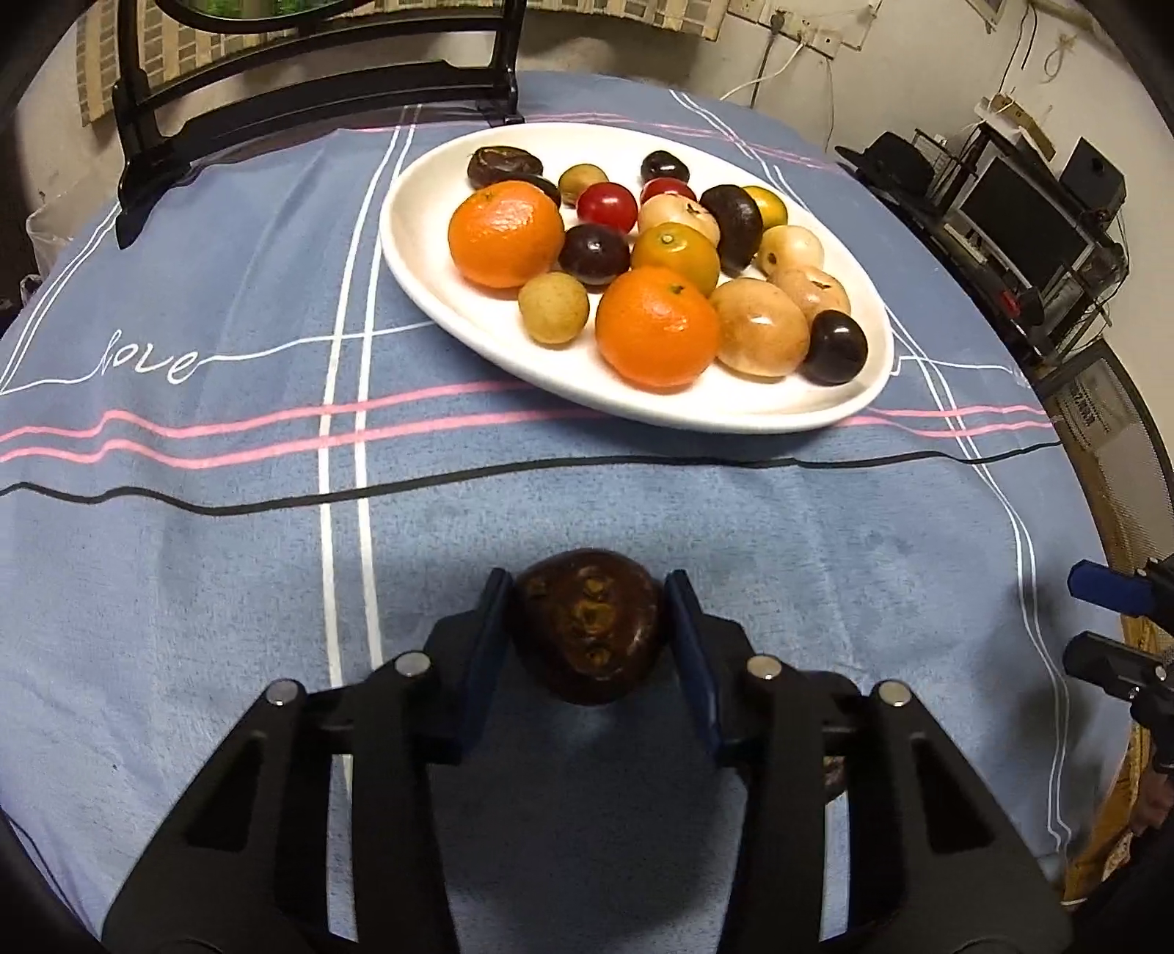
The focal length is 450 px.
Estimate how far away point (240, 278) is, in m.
0.164
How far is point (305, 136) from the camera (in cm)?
25.9
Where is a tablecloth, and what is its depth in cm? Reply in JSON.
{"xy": [219, 514], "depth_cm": 11.4}
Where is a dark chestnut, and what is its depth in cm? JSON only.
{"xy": [587, 630], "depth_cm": 10.3}
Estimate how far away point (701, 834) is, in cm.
9.4
